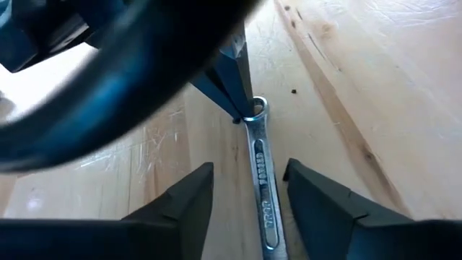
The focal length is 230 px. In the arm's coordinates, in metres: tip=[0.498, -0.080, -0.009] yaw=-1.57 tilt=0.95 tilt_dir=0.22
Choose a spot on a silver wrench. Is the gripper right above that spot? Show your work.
Silver wrench: pixel (263, 189)
Spot straight below the gripper: (254, 172)
Offset right in the picture ≈ 0.005 m
Offset up in the picture ≈ -0.011 m
Picture right, in the arm's axes = (cos(yaw), sin(yaw)) = (cos(-1.57), sin(-1.57)) = (0.001, -1.000)
Picture up, in the arm's axes = (-sin(yaw), cos(yaw)) = (1.000, 0.001)
Move = offset right · picture right + offset up · picture up = 0.005 · (0.001, -1.000) + (-0.011) · (1.000, 0.001) = (-0.011, -0.005) m
New position = tip + move = (0.498, -0.080) + (-0.011, -0.005) = (0.487, -0.085) m
Length of the move = √((-0.011)² + (-0.005)²) = 0.012 m
Lined up (within 0.02 m)? 0.012 < 0.02, so yes
